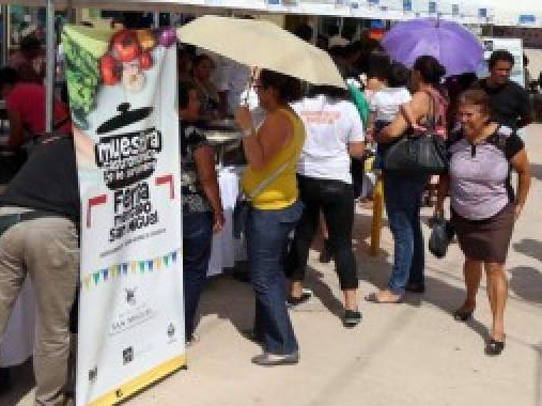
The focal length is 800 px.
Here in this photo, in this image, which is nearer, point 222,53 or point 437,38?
point 222,53

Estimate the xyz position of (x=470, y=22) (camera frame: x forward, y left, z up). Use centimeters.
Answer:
(1201, -299, 271)

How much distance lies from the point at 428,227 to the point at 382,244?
3.66ft

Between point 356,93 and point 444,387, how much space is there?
3206 millimetres

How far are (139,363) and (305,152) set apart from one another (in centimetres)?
176

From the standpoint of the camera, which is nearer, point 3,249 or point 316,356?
point 3,249

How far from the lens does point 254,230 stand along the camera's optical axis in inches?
186

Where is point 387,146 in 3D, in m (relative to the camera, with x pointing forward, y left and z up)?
(5.89, -0.85, 0.42)

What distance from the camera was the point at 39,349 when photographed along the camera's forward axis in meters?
3.79

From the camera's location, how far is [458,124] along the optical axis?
7024mm

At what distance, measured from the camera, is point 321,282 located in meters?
6.56

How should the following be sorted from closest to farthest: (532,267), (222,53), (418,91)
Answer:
(222,53) < (418,91) < (532,267)

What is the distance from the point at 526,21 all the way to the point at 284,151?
929cm

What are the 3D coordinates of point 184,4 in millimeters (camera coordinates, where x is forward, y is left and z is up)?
(5427, 601, 1373)

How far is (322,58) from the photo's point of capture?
4597 millimetres

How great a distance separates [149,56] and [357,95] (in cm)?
349

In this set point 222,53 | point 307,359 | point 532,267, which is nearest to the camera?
point 222,53

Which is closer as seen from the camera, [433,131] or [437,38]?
[433,131]

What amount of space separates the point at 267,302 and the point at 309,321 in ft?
3.23

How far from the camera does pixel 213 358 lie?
4.93 metres

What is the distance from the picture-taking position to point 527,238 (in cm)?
847

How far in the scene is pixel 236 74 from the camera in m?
9.72

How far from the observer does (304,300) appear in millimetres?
6097
